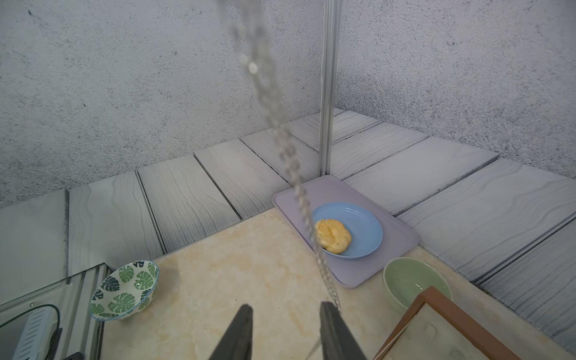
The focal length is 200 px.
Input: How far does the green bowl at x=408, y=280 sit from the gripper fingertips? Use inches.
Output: 16.9 inches
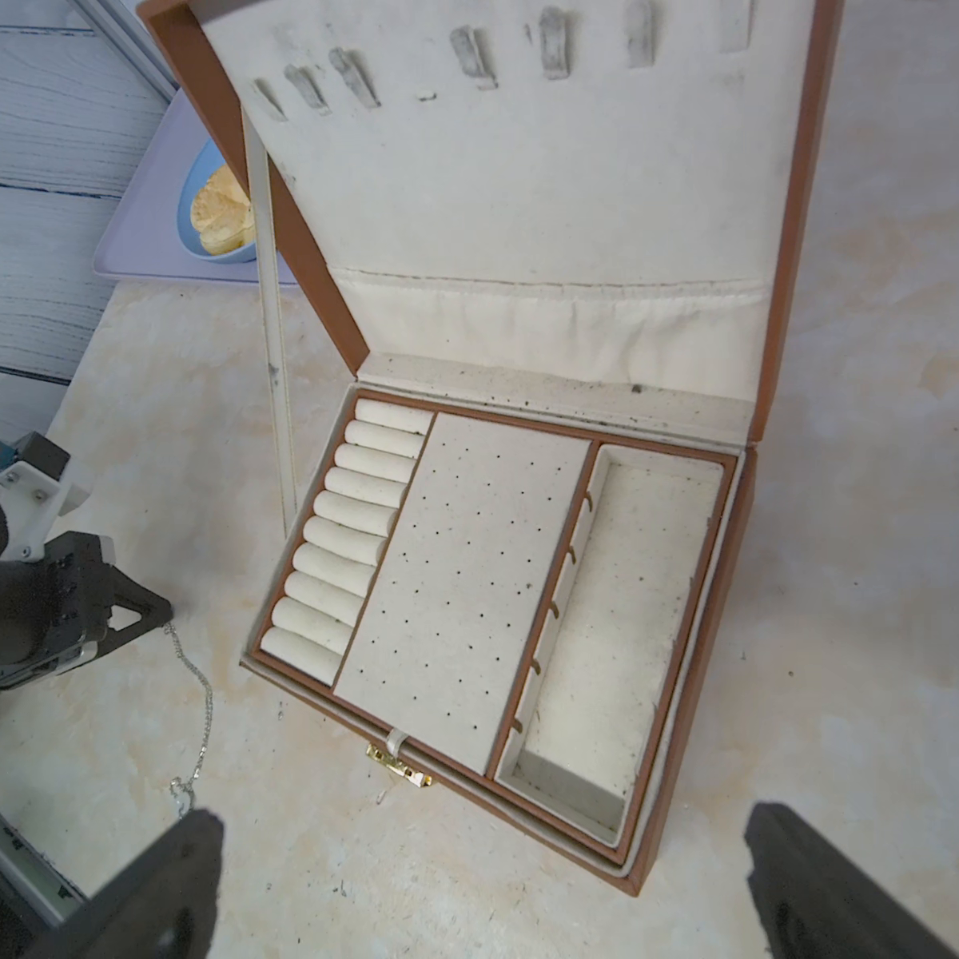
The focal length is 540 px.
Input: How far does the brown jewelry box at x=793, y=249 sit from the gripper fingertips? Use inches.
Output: 6.7 inches
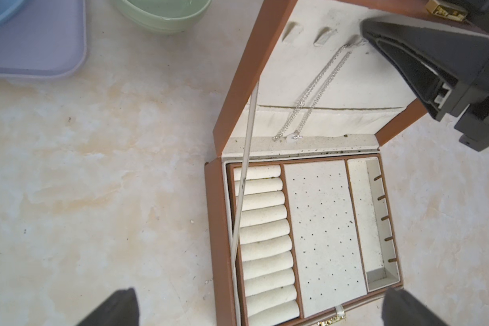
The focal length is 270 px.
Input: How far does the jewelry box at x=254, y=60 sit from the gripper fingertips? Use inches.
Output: 5.0 inches
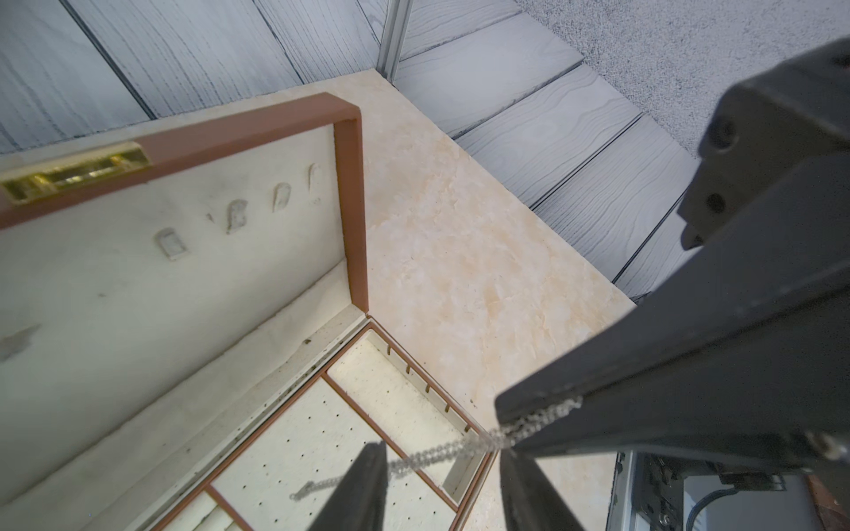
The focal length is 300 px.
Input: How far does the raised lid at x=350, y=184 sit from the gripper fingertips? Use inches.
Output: 5.8 inches
